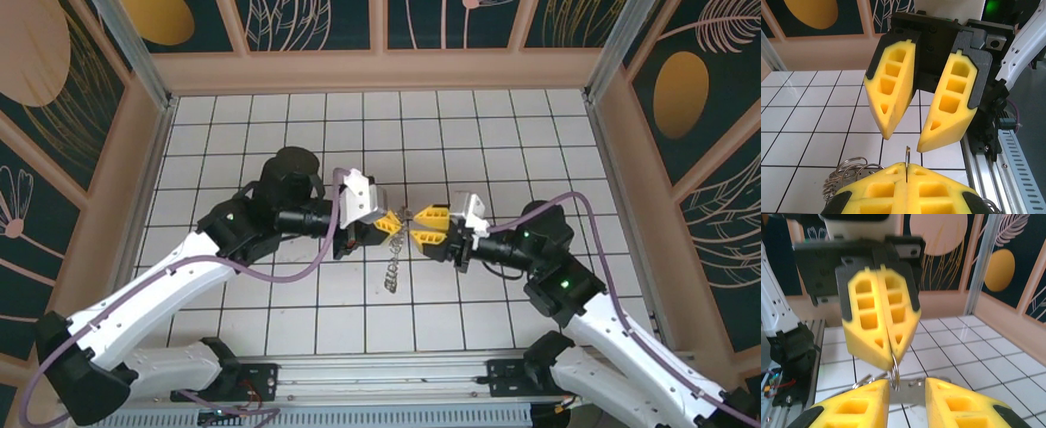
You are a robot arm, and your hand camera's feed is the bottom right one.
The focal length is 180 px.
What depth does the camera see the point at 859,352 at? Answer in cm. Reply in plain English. The point at 859,352 lies at roughly 11.2 cm from the camera.
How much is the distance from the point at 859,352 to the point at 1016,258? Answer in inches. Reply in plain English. A string stretched from the point at 859,352 to the point at 1016,258 would measure 31.2 in.
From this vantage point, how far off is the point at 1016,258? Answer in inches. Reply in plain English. The distance from the camera to the point at 1016,258 is 27.0 in.
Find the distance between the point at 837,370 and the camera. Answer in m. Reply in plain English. The point at 837,370 sits 0.503 m from the camera.
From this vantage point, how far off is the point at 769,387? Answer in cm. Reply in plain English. The estimated depth of the point at 769,387 from the camera is 42.4 cm.
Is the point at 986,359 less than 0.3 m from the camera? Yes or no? no
